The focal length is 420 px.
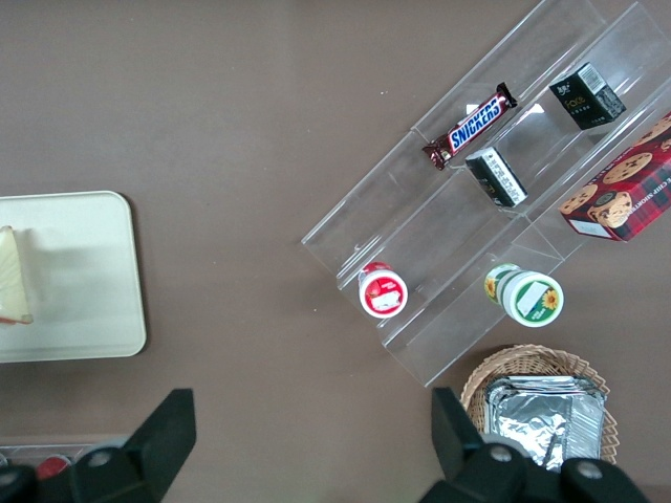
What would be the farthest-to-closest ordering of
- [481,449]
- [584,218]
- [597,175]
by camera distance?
1. [597,175]
2. [584,218]
3. [481,449]

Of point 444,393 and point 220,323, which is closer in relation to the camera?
point 444,393

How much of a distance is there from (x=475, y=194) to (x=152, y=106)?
1.545 feet

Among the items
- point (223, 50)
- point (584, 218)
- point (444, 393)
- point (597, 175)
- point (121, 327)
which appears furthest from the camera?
point (121, 327)

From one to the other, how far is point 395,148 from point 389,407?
0.392 metres

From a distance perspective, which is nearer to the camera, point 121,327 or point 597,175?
point 597,175

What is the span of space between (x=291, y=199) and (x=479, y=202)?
0.887 ft

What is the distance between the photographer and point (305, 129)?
0.584 metres

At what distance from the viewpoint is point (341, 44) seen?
1.863 feet

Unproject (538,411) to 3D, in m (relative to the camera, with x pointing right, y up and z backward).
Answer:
(0.276, -0.229, -0.588)

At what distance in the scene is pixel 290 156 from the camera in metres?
0.590

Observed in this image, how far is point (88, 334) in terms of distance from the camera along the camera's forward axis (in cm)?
63.0

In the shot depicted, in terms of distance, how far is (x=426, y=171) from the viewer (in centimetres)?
59.1

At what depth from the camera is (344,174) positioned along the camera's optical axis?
1.947 feet

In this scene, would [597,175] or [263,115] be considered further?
[263,115]

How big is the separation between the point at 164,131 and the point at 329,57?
0.253m

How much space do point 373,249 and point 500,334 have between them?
238 mm

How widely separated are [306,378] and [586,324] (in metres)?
0.429

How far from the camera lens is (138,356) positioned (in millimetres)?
638

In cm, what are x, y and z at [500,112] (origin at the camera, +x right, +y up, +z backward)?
(18.7, 16.0, -49.3)

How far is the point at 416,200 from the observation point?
598 millimetres

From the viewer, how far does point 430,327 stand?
59.9cm

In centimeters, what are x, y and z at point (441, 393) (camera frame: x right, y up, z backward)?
(3.1, -4.5, -12.9)
